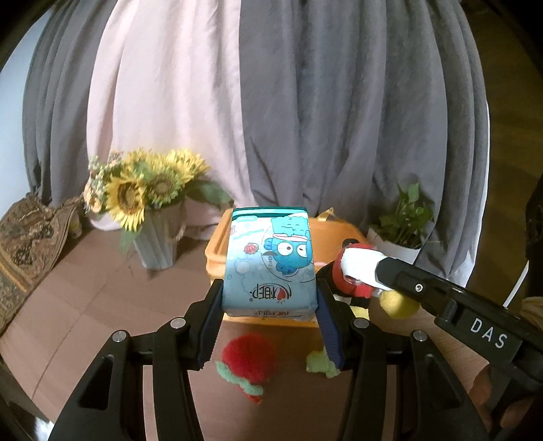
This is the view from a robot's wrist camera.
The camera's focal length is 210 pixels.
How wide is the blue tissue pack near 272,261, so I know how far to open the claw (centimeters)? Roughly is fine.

~5 centimeters.

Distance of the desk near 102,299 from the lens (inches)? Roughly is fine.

~12 inches.

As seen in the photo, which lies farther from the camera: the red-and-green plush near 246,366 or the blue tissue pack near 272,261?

The red-and-green plush.

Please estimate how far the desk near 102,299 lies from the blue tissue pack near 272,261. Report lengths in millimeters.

~424 millimeters.

